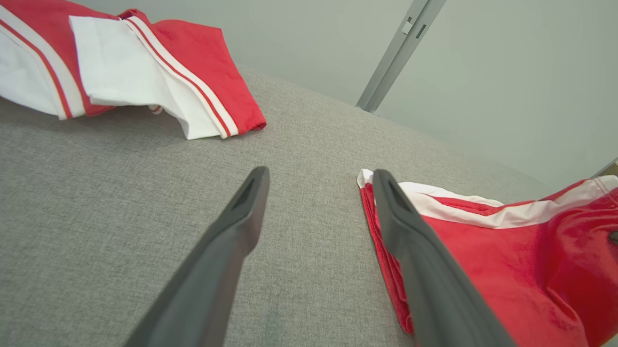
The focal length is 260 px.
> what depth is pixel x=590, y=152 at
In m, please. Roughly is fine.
About 0.86 m.
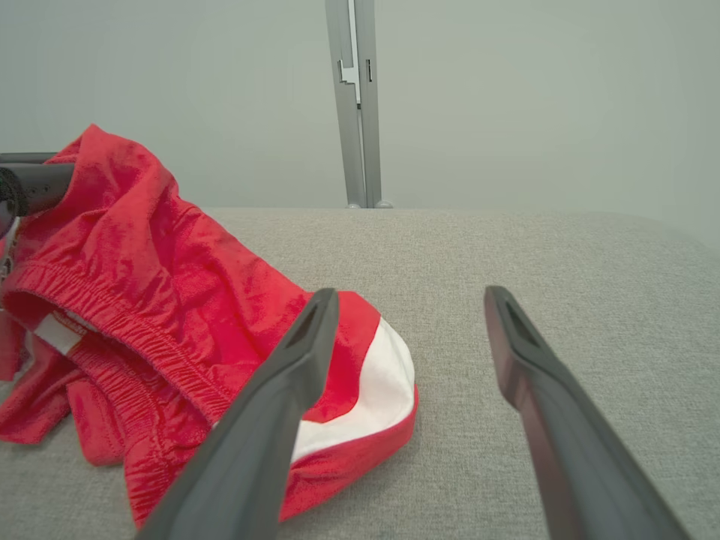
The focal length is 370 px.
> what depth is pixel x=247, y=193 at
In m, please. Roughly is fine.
About 0.77 m.
